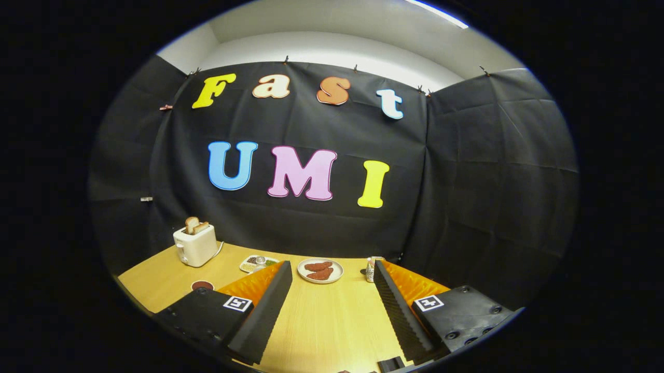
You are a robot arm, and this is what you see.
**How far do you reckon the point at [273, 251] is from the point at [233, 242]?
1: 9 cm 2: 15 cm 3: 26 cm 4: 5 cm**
3

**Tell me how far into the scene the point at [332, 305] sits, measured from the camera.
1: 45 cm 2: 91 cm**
1

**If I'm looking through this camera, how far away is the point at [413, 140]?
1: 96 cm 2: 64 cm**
1

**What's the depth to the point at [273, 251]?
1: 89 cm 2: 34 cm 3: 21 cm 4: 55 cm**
1

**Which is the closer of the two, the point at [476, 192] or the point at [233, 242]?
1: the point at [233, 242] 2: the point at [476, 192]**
2

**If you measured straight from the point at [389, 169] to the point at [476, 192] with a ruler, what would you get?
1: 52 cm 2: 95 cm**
1

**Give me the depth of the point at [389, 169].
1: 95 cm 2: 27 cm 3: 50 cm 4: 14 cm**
1

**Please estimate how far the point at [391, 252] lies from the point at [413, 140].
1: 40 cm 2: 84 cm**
2

